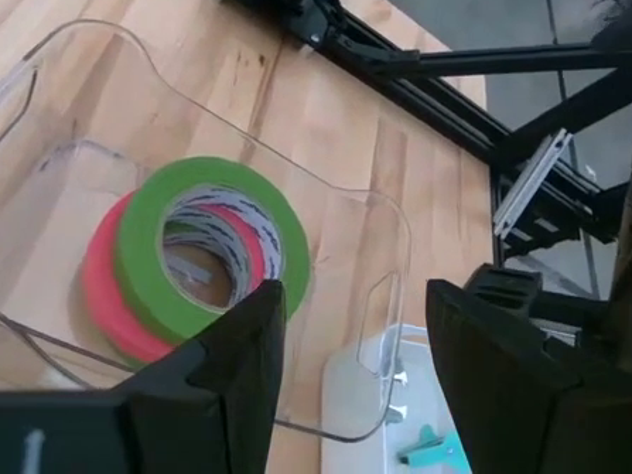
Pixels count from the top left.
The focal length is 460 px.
Q: Is the green tape roll at (174, 317) on the gripper's right or left side? Reply in plain English.
A: To line up with the green tape roll at (174, 317), the gripper must shift left.
Q: Tell me how much farther the gripper must advance to line up with the green tape roll at (174, 317). Give it in inches. Reply in plain English.
A: Counting only the direction the gripper points, the green tape roll at (174, 317) is ahead of the jaw tips by 4.6 in.
